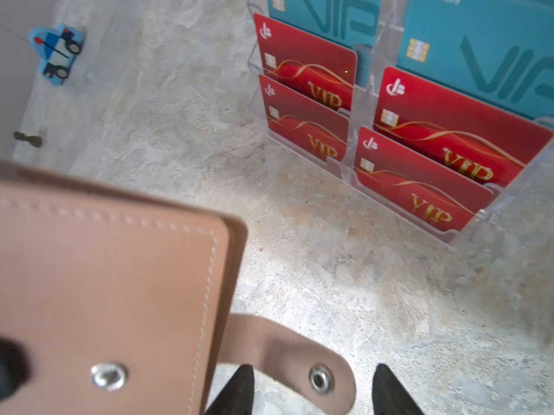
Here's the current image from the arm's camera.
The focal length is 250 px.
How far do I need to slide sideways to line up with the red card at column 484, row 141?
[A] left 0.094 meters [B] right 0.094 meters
B

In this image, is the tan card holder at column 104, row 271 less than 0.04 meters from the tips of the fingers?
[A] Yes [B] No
B

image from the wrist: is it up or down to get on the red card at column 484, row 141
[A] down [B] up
B

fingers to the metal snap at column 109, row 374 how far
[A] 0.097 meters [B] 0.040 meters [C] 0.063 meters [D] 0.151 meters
C

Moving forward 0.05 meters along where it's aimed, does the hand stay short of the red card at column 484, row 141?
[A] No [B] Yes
B

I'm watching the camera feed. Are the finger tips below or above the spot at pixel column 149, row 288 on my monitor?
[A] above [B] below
B

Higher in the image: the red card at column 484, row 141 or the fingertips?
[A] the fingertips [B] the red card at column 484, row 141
B

